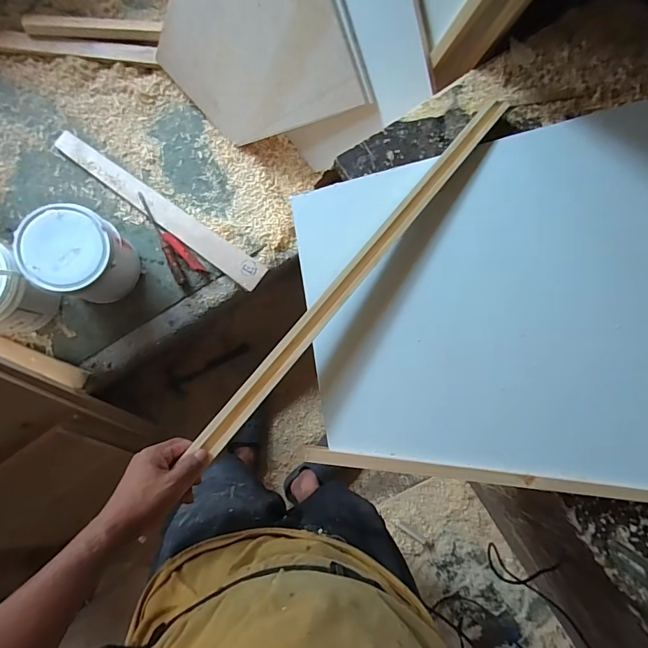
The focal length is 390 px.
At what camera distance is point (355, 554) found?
0.513 meters

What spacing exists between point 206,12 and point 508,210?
77.9cm

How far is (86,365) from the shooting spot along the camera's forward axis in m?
0.948

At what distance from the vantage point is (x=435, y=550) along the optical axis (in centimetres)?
131.0

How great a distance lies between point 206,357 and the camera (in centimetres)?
129.0

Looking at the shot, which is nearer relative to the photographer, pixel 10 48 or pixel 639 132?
pixel 639 132

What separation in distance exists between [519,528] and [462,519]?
0.877 ft

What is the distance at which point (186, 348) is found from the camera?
1.256 m

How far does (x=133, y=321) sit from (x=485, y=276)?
2.708 ft

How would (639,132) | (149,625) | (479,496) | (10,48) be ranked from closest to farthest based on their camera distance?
(149,625) < (639,132) < (10,48) < (479,496)

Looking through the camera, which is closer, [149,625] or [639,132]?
[149,625]

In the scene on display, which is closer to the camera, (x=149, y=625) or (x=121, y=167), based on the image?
(x=149, y=625)

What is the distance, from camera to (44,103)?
3.196 feet

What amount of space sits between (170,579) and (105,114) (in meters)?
1.063

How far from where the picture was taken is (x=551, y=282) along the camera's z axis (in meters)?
0.643

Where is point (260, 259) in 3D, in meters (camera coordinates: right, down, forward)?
(-0.166, -0.170, 1.025)

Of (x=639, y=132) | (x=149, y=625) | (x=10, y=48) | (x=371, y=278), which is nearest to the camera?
(x=149, y=625)

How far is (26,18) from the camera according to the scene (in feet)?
3.051

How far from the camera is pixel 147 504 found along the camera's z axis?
0.412 meters

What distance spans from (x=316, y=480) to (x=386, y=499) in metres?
0.295

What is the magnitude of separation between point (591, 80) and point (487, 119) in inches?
8.90

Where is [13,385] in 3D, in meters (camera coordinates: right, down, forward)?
(-0.618, 0.123, 0.777)

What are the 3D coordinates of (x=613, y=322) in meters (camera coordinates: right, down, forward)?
(0.450, -0.002, 0.606)
